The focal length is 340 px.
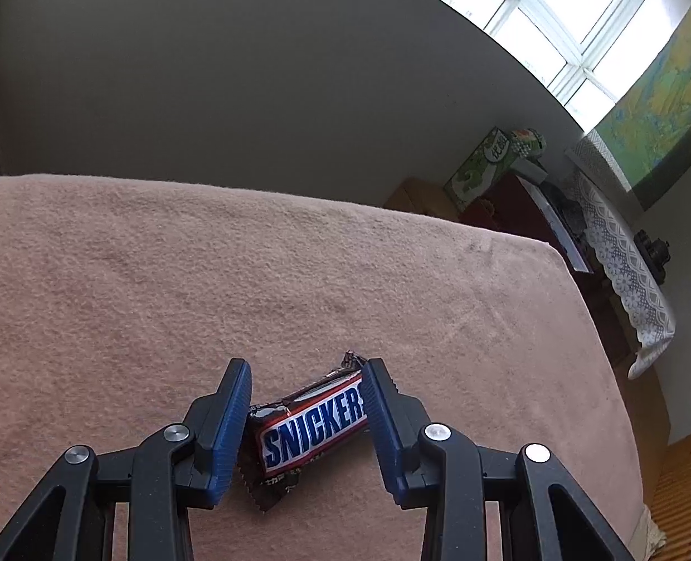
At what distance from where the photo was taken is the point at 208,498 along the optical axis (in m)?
0.06

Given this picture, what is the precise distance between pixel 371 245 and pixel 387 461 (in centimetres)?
16.0

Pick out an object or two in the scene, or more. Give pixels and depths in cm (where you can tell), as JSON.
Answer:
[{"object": "green carton", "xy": [497, 160], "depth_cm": 78.6}, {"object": "lace-covered cabinet", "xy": [631, 288]}, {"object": "pink cloth", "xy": [91, 299], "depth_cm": 11.4}]

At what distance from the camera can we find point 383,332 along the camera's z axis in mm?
187

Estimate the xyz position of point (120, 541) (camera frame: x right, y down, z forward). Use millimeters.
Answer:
(-74, 92, 73)

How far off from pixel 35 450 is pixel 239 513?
80mm

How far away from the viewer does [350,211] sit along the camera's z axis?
23.0 centimetres

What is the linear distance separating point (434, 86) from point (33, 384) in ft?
2.56

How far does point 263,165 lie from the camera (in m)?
0.70

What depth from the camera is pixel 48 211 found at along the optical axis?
119mm

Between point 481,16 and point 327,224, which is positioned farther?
point 481,16

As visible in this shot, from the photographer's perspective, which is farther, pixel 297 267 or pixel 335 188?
pixel 335 188

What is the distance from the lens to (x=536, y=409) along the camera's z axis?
0.721ft

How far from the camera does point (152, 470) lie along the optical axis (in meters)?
0.06

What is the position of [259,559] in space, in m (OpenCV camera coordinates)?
(-0.028, 0.104, 0.094)

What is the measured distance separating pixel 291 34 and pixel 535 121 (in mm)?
713

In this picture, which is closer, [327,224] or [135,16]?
[327,224]

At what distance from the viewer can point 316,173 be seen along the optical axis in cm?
76.5
